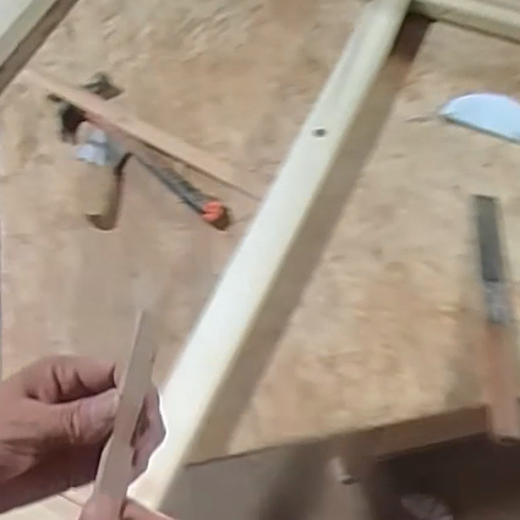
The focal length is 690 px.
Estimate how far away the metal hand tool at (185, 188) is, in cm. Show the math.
Opposite edges: (134, 151), (224, 230)
Real size across the view ≈ 14.3 cm
Apparent size = √((224 − 134)² + (230 − 151)²) = 120 px
Depth = focal length × real size ÷ apparent size = 690 × 14.3 ÷ 120 = 82.2 cm
